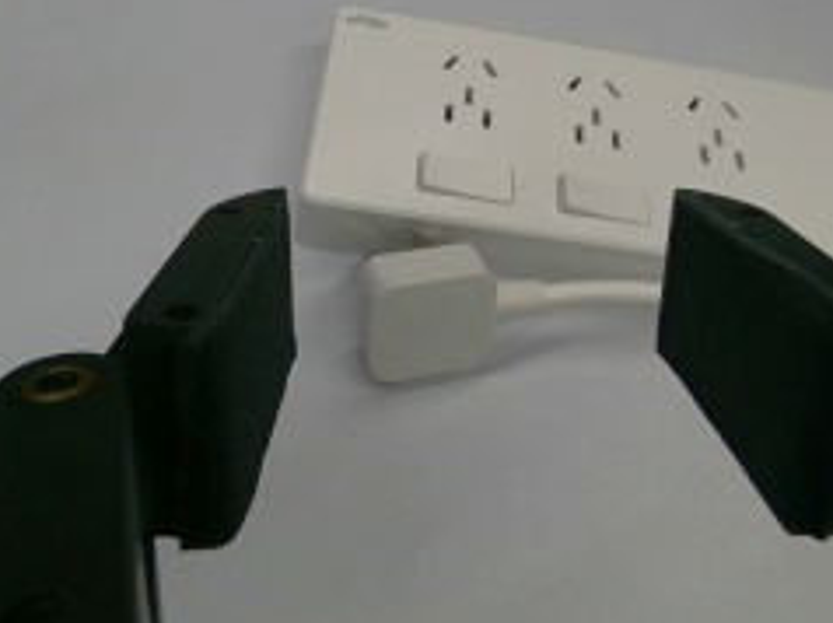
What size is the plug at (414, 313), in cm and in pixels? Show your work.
Physical size ≈ 3.6 cm
Endpoints: (366, 317), (495, 308)
Size in the image = sqrt((495 - 366)^2 + (317 - 308)^2) = 129 px
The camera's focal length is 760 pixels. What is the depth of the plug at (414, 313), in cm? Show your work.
Depth = focal length * physical size / size in the image = 760 * 3.6 / 129 = 21.2 cm
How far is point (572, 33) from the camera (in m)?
0.314
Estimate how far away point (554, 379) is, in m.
0.228
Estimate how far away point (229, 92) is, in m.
0.271
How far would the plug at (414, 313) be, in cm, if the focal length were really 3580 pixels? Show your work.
Depth = focal length * physical size / size in the image = 3580 * 3.6 / 129 = 99.9 cm
